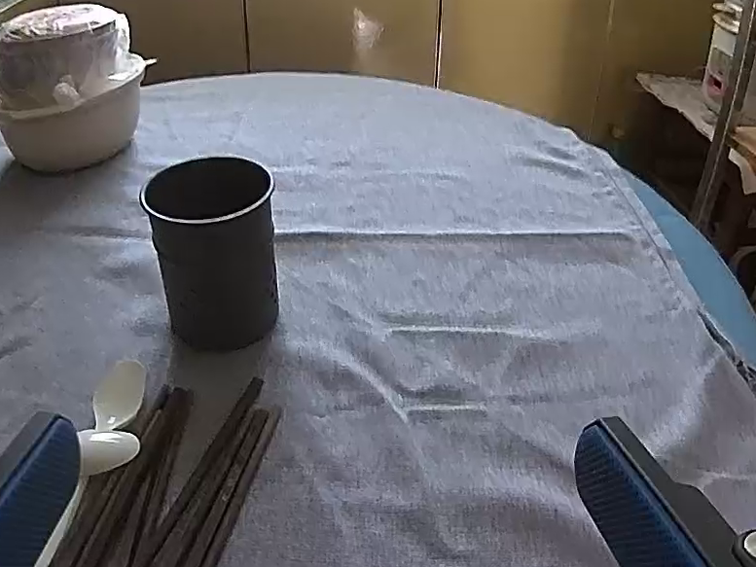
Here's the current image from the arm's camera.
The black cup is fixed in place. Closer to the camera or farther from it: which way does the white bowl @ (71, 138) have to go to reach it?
closer
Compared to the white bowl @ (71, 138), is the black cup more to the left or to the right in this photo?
right
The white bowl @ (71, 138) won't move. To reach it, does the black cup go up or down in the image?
up
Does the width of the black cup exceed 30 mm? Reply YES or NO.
YES
